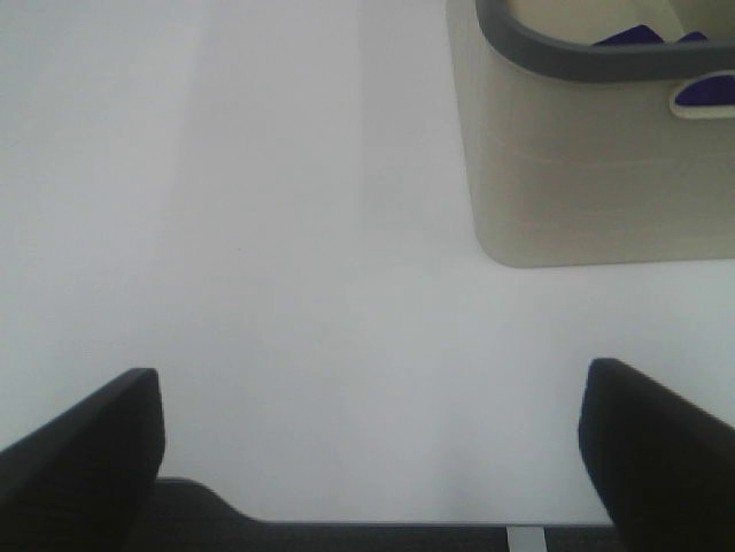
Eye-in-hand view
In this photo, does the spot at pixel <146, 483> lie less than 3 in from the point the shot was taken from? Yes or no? No.
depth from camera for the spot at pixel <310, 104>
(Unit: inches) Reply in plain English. In this image, the depth of the spot at pixel <310, 104> is roughly 20 in.
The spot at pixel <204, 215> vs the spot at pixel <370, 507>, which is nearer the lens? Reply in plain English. Comparing the spot at pixel <204, 215> with the spot at pixel <370, 507>, the nearer to the camera is the spot at pixel <370, 507>.
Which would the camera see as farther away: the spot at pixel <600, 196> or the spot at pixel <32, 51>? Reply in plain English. Between the spot at pixel <600, 196> and the spot at pixel <32, 51>, the greater distance from the camera belongs to the spot at pixel <32, 51>.
